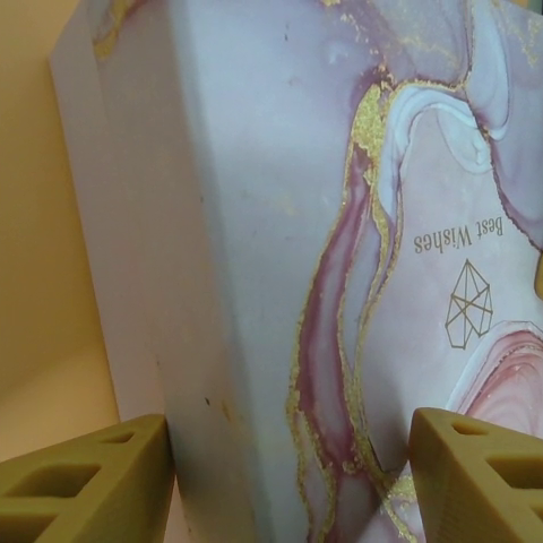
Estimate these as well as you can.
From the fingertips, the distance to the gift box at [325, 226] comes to 4.6 centimetres.
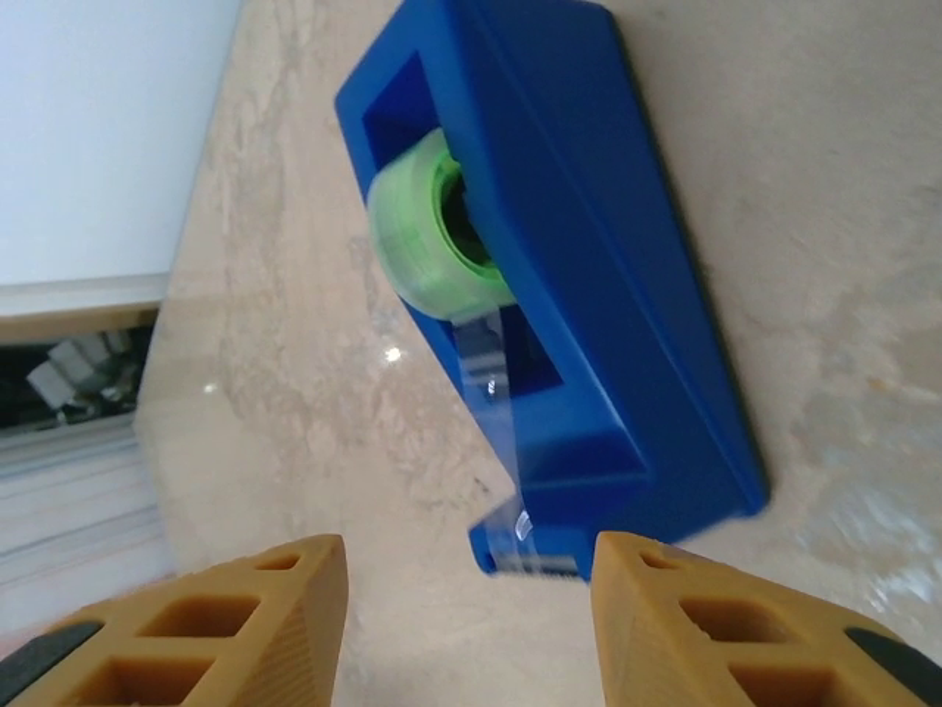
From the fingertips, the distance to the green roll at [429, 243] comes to 6.9 centimetres.
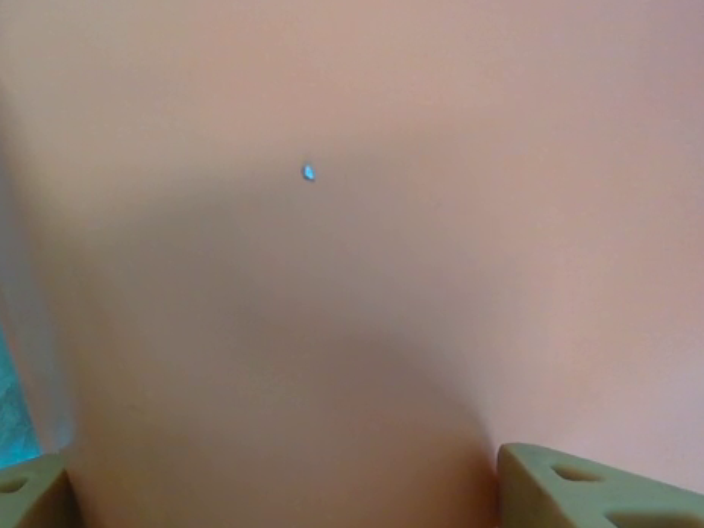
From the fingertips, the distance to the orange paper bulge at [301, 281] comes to 3.2 centimetres.
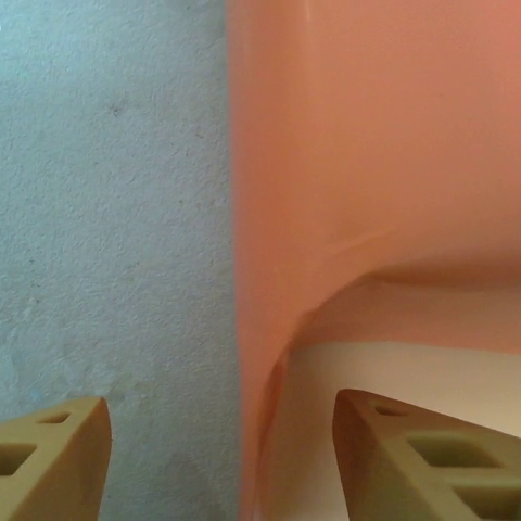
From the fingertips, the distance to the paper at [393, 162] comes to 8.2 centimetres.
